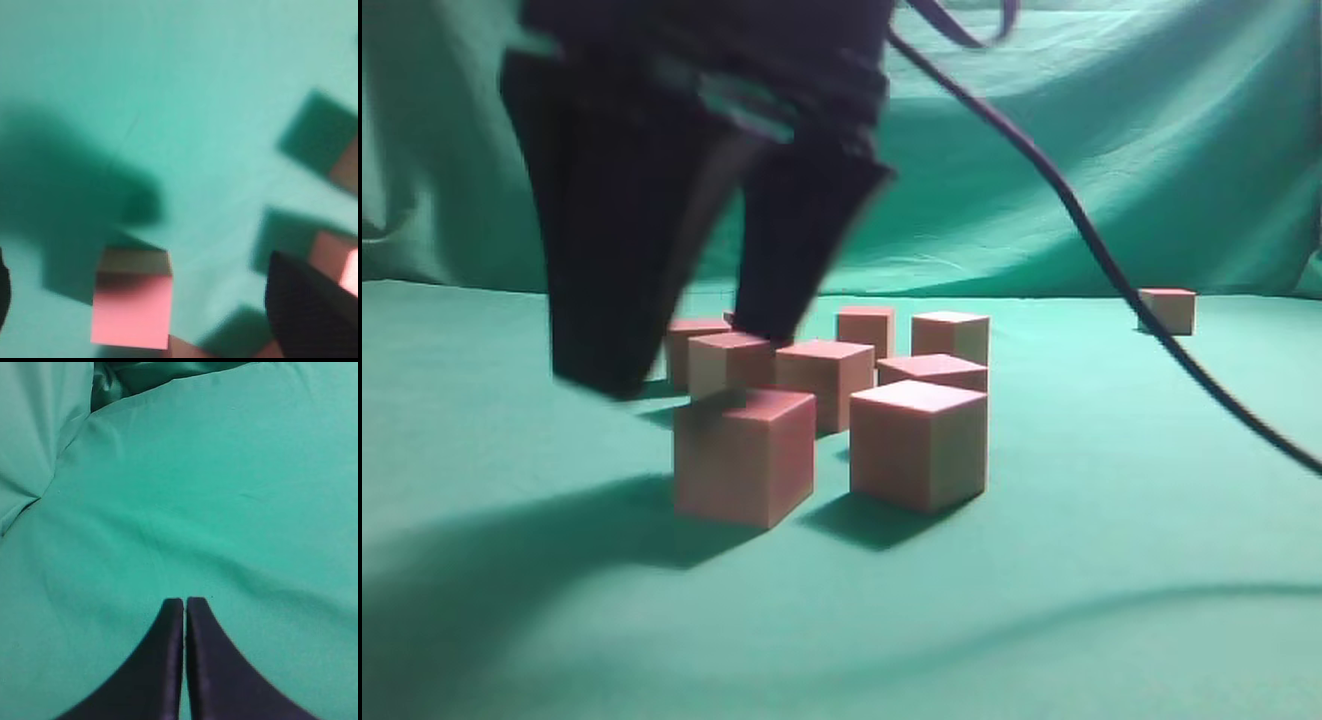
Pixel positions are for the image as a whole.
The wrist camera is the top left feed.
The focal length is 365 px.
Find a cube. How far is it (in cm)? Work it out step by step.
Location: (131, 314)
Edge pixels: (94, 291), (171, 299)
Size in the image = sqrt((171 - 94)^2 + (299 - 291)^2) = 77 px
True size: about 2.8 cm
Distance from the camera = focal length * true size / size in the image = 365 * 2.8 / 77 = 13.3 cm
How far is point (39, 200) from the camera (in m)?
0.170
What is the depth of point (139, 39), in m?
0.163
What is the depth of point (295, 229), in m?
0.170
